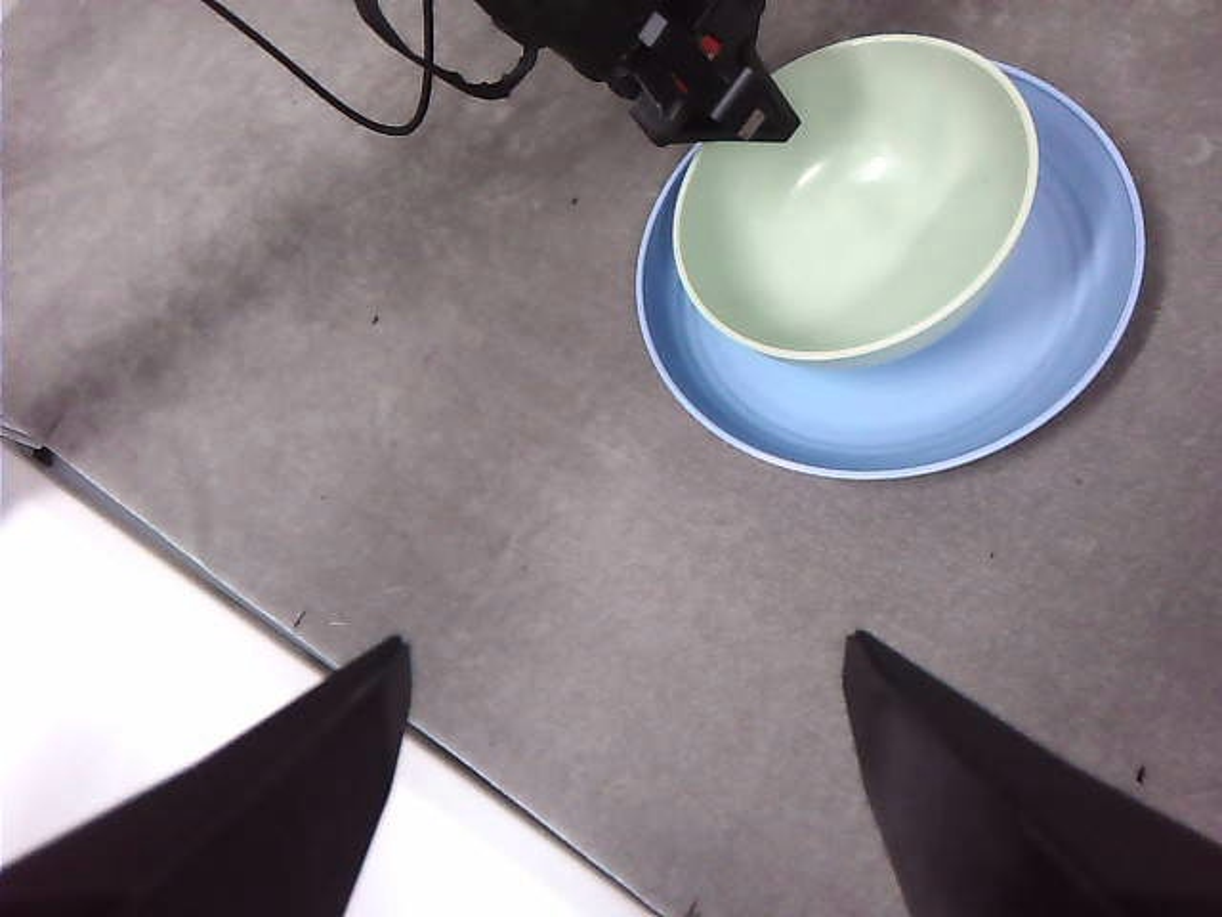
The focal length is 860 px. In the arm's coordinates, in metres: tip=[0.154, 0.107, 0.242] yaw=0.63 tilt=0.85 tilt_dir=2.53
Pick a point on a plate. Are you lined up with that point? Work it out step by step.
Plate: at (917, 409)
Going straight down, the gripper lands at: (832, 776)
Offset right in the picture ~ 0.048 m
Offset up in the picture ~ 0.137 m
Picture right, in the arm's axes = (cos(yaw), sin(yaw)) = (cos(0.63), sin(0.63)) = (0.808, 0.589)
Picture up, in the arm's axes = (-sin(yaw), cos(yaw)) = (-0.589, 0.808)
Move = offset right * picture right + offset up * picture up = 0.048 * (0.808, 0.589) + 0.137 * (-0.589, 0.808) = (-0.042, 0.139) m
New position = tip + move = (0.154, 0.107) + (-0.042, 0.139) = (0.112, 0.246) m
Length of the move = sqrt((-0.042)**2 + 0.139**2) = 0.145 m
Lined up (within 0.02 m)? 0.145 >= 0.02, so no
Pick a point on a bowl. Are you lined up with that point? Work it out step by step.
Bowl: at (850, 191)
Going straight down, the gripper lands at: (832, 776)
Offset right in the picture ~ 0.033 m
Offset up in the picture ~ 0.238 m
Picture right, in the arm's axes = (cos(yaw), sin(yaw)) = (cos(0.63), sin(0.63)) = (0.808, 0.589)
Picture up, in the arm's axes = (-sin(yaw), cos(yaw)) = (-0.589, 0.808)
Move = offset right * picture right + offset up * picture up = 0.033 * (0.808, 0.589) + 0.238 * (-0.589, 0.808) = (-0.114, 0.212) m
New position = tip + move = (0.154, 0.107) + (-0.114, 0.212) = (0.040, 0.319) m
Length of the move = sqrt((-0.114)**2 + 0.212**2) = 0.241 m
Lined up (within 0.02 m)? 0.241 >= 0.02, so no
